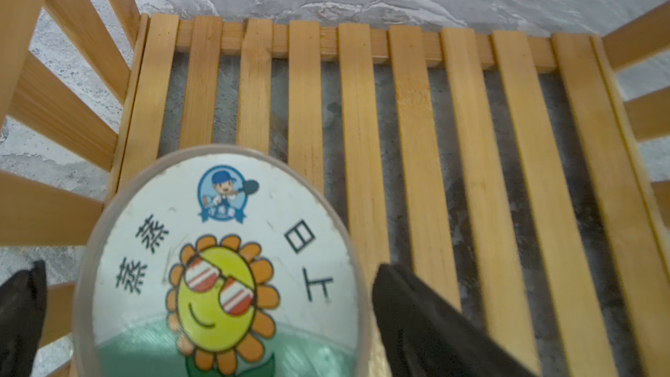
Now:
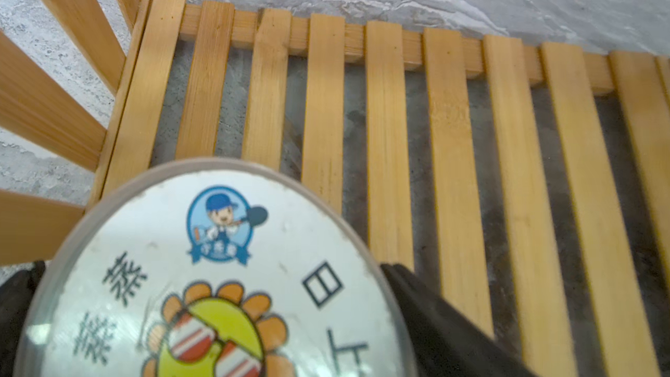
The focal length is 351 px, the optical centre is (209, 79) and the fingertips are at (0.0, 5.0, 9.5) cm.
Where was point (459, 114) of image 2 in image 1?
[422, 98]
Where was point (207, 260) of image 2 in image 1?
[213, 219]
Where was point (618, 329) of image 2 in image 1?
[562, 271]
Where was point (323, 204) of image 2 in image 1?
[302, 178]
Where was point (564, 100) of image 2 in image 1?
[512, 80]
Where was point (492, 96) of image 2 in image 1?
[450, 81]
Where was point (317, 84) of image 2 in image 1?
[298, 81]
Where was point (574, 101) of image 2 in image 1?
[522, 80]
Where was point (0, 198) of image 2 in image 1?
[41, 189]
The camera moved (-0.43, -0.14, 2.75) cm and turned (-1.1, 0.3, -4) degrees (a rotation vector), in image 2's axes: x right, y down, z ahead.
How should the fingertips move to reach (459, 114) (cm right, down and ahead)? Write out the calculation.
In image 1: (422, 98)
Lens distortion: small
Corrected for the turn = (422, 98) rotated by (1.1, -0.3, 4) degrees = (418, 106)
Parallax in x = 418 - 459 = -41 px
Pixels from centre = 418 - 209 = 209 px
Depth = (focal length × move right - pixels from centre × move ahead) / parallax = (351 × (-0.43) - 209 × 2.75) / (-41) = (-150.93 - 574.75) / (-41) = -725.68 / (-41) = 17.7 cm
Right of the camera ≈ 12.7 cm
Down from the camera ≈ 1.6 cm
Offset = (right, down, depth) - fingertips = (12.7, 1.6, 17.7) - (0.0, 5.0, 9.5) = (12.7, -3.4, 8.2) cm
Between the fingers? no
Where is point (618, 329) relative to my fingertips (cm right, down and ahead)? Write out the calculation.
In image 1: (562, 271)
Lens distortion: small
Corrected for the turn = (562, 271) rotated by (1.1, -0.3, 4) degrees = (541, 285)
Parallax in x = 541 - 618 = -77 px
Pixels from centre = 541 - 209 = 332 px
Depth = (focal length × move right - pixels from centre × move ahead) / parallax = (351 × (-0.43) - 332 × 2.75) / (-77) = (-150.93 - 913) / (-77) = -1063.93 / (-77) = 13.8 cm
Right of the camera ≈ 16.2 cm
Down from the camera ≈ 9.2 cm
Offset = (right, down, depth) - fingertips = (16.2, 9.2, 13.8) - (0.0, 5.0, 9.5) = (16.2, 4.2, 4.3) cm
Between the fingers? no
